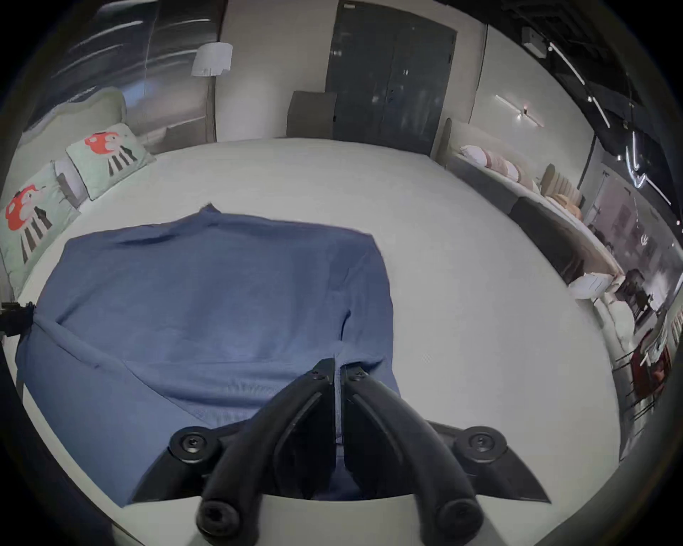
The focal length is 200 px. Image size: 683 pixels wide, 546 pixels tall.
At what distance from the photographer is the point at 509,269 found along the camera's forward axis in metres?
0.25

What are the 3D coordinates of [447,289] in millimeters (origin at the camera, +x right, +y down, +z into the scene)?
(114, 17, 198)

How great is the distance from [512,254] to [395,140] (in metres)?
2.53

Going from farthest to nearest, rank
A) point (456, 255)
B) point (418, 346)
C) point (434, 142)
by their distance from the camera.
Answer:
point (434, 142) > point (456, 255) > point (418, 346)

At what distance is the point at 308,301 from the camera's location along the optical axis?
0.507 feet

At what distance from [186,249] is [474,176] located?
2.29m

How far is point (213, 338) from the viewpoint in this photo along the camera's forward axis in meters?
0.13

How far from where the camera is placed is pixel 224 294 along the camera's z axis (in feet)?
0.49

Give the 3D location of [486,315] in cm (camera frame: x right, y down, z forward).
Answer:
(15.4, 4.4, 17.7)

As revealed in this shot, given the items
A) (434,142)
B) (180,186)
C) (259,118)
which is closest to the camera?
(180,186)

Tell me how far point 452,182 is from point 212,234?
0.70 meters

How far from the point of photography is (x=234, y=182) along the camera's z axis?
13.97 inches

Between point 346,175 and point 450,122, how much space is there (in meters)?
2.54

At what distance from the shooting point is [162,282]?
0.481ft

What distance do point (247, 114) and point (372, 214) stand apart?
100.90 inches

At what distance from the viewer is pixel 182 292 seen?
0.14 m

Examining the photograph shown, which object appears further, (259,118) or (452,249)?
(259,118)

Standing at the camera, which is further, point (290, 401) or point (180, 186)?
point (180, 186)

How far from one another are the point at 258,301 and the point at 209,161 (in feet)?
2.06

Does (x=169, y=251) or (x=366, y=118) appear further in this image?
(x=366, y=118)

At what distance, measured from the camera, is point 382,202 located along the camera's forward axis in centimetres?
33.9

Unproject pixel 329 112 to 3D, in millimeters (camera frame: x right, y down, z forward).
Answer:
(-95, -1259, 1248)

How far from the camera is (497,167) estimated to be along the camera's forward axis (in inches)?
67.34
